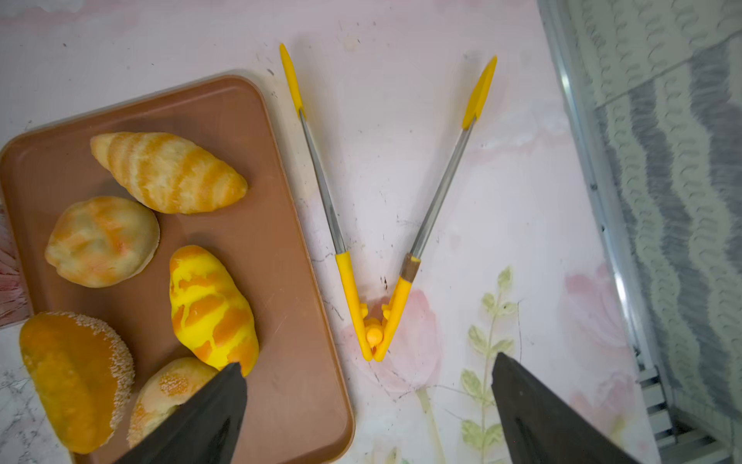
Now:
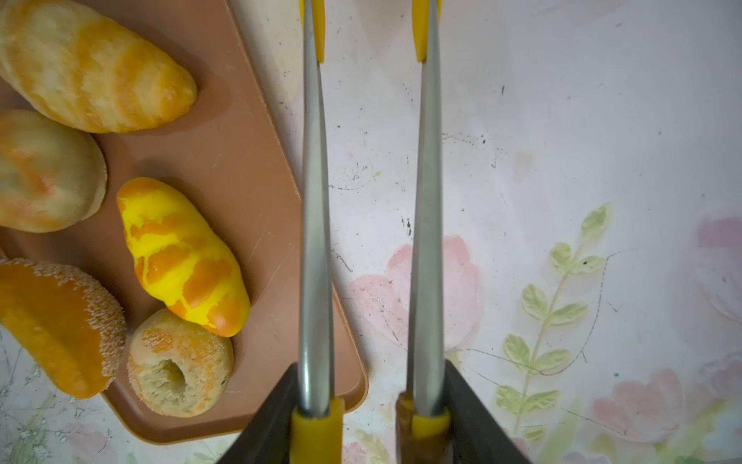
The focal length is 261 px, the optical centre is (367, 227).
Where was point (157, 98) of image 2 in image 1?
[225, 193]
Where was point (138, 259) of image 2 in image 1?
[178, 307]
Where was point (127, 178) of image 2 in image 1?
[178, 245]
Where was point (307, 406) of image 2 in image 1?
moved
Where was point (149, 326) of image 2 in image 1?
[167, 372]
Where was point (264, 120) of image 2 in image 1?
[288, 209]
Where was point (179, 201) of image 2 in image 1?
[218, 263]
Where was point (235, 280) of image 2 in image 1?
[251, 326]
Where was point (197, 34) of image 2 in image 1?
[252, 157]
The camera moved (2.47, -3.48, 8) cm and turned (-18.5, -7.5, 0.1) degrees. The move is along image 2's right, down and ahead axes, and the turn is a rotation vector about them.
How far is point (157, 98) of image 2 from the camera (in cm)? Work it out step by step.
In image 1: (225, 193)
Lens distortion: small, but non-square pixels can throw off triangulation
Estimated depth ≈ 15.7 cm
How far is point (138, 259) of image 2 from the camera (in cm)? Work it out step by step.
In image 1: (178, 307)
Lens distortion: small
Without the rotation = (178, 307) rotated by (18.5, 7.5, -0.1) degrees = (232, 218)
Shift in x = 232 - 138 = 94 px
Pixels from centre = 232 - 367 = -135 px
Depth = (focal length * move right - pixels from centre * move ahead) / shift = (261 * 2.47 - (-135) * 8) / 94 = (644.67 - (-1080)) / 94 = 1724.67 / 94 = 18.3 cm
